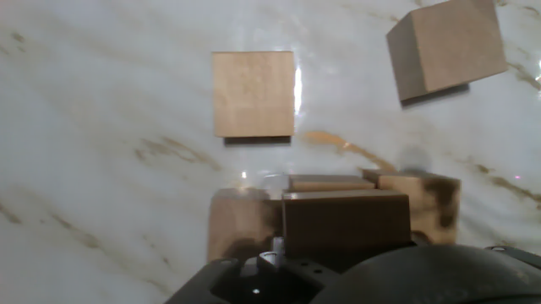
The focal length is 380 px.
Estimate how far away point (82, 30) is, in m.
0.325
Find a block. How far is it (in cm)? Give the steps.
Location: (254, 74)
Edge pixels: (253, 52), (255, 136)
Span in the image = sqrt((255 - 253)^2 + (136 - 52)^2) = 84 px
True span ≈ 5.9 cm
Depth = focal length * true span / span in the image = 380 * 5.9 / 84 = 26.7 cm
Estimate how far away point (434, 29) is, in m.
0.266
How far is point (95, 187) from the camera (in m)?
0.329
